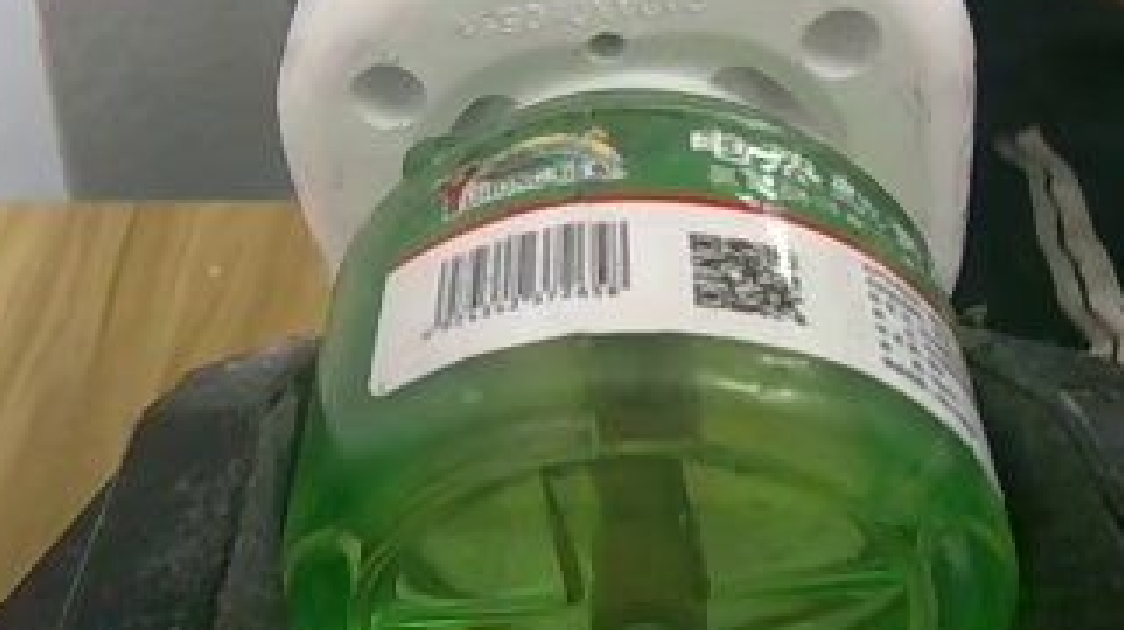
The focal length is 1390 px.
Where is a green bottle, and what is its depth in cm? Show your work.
Pixel: (646, 533)
Edge pixels: (299, 451), (985, 451)
Size in the image = 985 - 299 = 686 px
True size: about 4.0 cm
Depth = focal length * true size / size in the image = 1390 * 4.0 / 686 = 8.1 cm
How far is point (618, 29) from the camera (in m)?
0.099
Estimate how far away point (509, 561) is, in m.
0.080
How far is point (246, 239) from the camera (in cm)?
49.8
